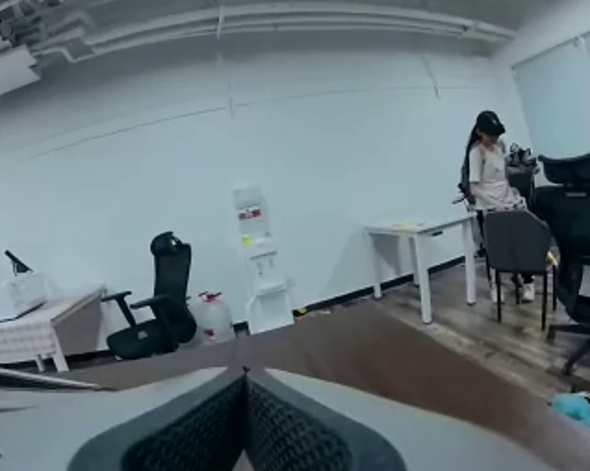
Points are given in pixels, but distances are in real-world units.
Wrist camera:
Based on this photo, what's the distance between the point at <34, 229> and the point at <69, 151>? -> ~80.7 centimetres
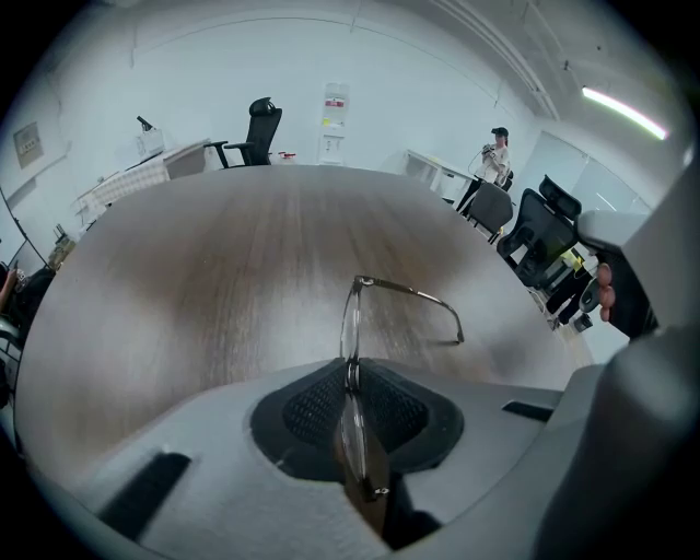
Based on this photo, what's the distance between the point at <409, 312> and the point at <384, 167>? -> ~248.2 centimetres
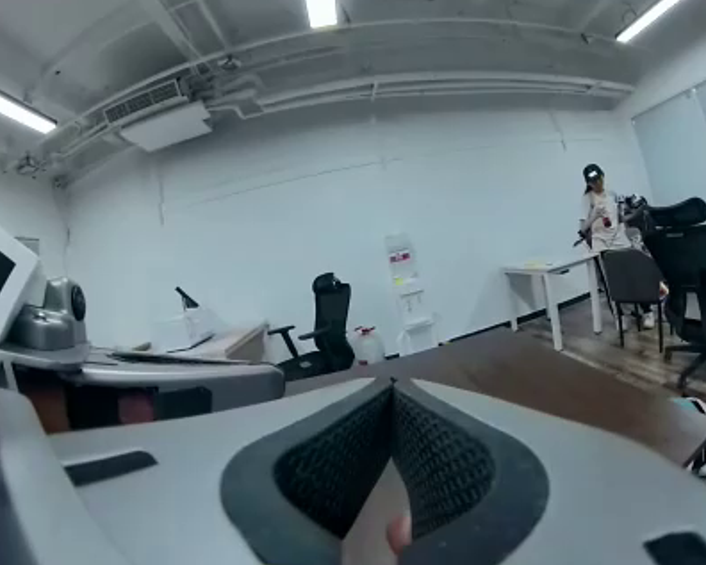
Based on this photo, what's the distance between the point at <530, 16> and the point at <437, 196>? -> ~265.6 centimetres
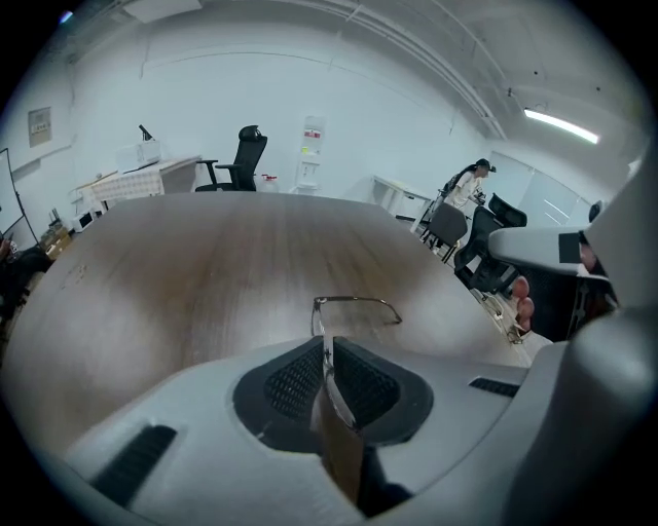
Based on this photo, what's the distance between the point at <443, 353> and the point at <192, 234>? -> ~53.4 centimetres
